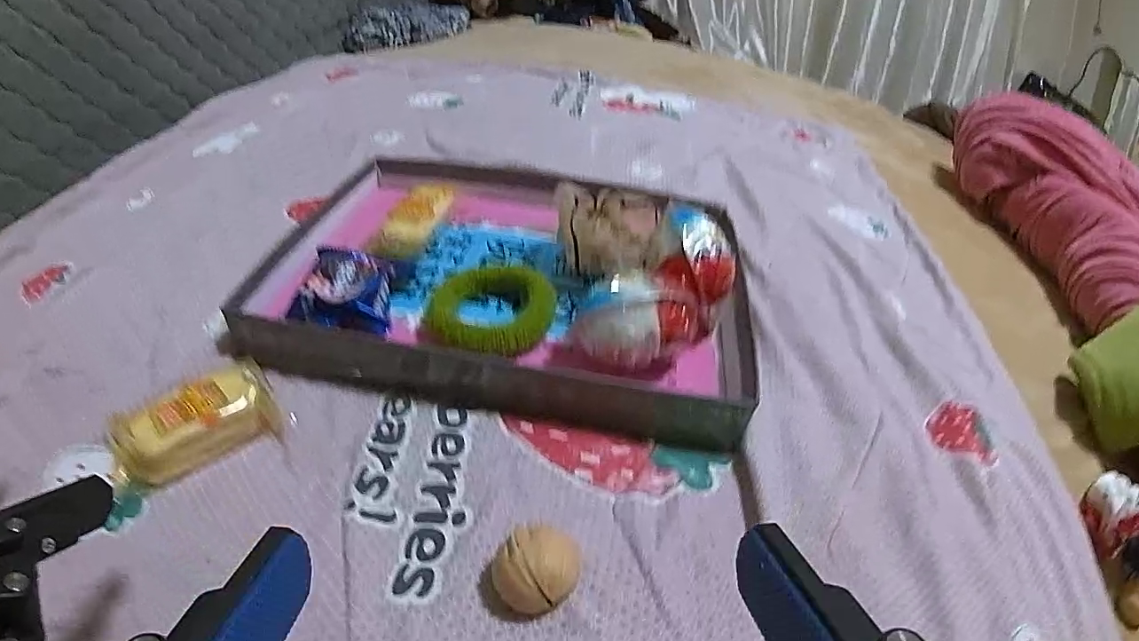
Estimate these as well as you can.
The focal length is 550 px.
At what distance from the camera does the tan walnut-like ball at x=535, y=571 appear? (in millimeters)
183 mm or so.
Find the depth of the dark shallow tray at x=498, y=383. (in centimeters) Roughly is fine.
It's about 27 cm away.
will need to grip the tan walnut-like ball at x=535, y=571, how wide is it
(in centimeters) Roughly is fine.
Best guess: 3 cm.
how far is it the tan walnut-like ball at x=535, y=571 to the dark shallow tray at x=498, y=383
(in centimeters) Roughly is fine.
Around 11 cm.
